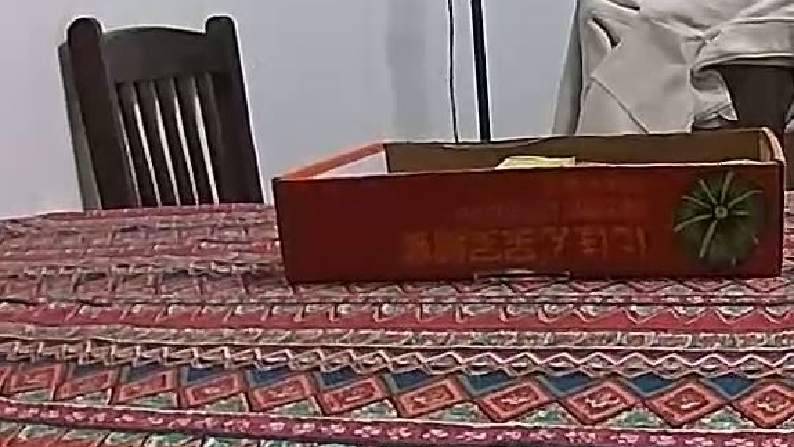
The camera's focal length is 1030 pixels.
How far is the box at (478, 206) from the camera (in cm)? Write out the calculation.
Physical size ≈ 31.9 cm
Endpoints: (276, 209), (782, 202)
Apparent size = sqrt((782 - 276)^2 + (209 - 202)^2) = 506 px
Distance from the camera = focal length * physical size / apparent size = 1030 * 31.9 / 506 = 64.9 cm
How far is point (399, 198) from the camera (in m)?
0.641
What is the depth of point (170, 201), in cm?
134.8
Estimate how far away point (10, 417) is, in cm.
44.0
